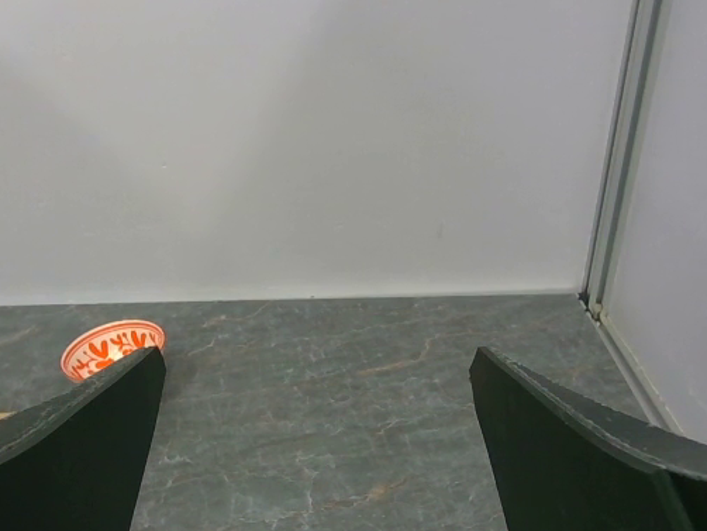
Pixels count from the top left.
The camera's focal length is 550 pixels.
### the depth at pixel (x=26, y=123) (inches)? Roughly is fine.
approx. 28 in

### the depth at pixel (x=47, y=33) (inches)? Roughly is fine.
approx. 26 in

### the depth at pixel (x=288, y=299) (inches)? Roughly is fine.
approx. 31 in

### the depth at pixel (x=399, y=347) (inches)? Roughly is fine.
approx. 27 in

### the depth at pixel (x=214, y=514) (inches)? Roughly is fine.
approx. 19 in

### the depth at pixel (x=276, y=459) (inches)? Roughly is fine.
approx. 21 in

